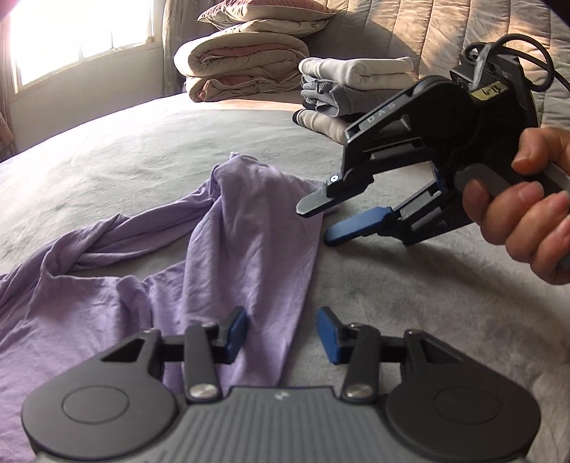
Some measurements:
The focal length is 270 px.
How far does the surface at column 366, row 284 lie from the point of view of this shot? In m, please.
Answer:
Around 0.181 m.
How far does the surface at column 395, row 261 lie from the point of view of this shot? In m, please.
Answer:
Around 0.198 m.
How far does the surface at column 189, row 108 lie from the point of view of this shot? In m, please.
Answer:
Around 0.773 m.
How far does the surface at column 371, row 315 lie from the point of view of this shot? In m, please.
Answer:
Around 0.160 m.
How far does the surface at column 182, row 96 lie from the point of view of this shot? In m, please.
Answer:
Around 1.096 m.
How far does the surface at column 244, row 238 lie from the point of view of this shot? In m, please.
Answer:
Around 0.197 m.
